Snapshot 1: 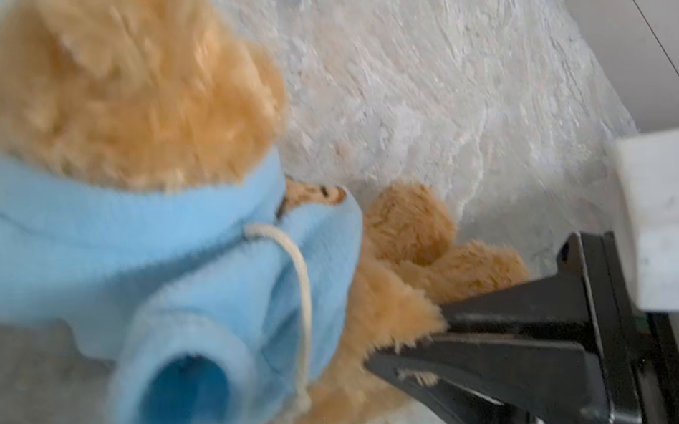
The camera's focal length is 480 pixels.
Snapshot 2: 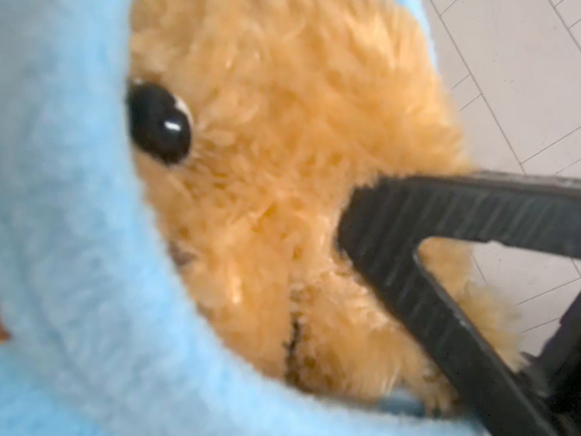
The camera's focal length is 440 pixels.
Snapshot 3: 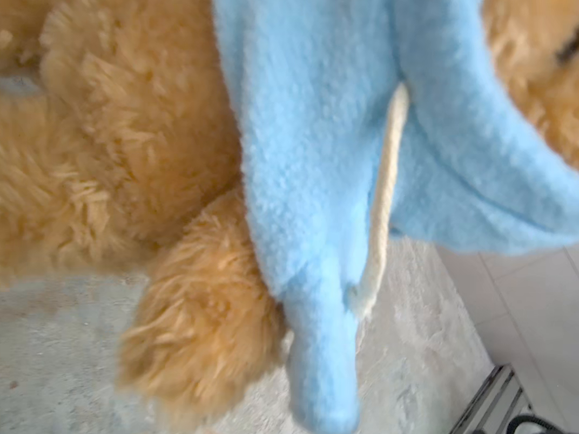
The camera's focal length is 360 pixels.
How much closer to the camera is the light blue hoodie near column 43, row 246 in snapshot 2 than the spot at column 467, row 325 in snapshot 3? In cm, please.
53.5 centimetres

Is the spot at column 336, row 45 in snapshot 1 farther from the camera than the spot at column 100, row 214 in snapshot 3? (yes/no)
Yes

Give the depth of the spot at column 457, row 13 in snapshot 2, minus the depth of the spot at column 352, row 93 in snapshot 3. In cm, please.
65.3 centimetres

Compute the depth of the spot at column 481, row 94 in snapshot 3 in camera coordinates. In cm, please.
6.1 centimetres

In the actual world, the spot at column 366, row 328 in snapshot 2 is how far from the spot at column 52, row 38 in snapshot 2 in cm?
6.4 centimetres

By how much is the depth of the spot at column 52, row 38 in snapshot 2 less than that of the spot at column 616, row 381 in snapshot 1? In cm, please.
9.6 centimetres

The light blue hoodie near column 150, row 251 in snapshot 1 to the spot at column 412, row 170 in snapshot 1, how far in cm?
27.6 centimetres

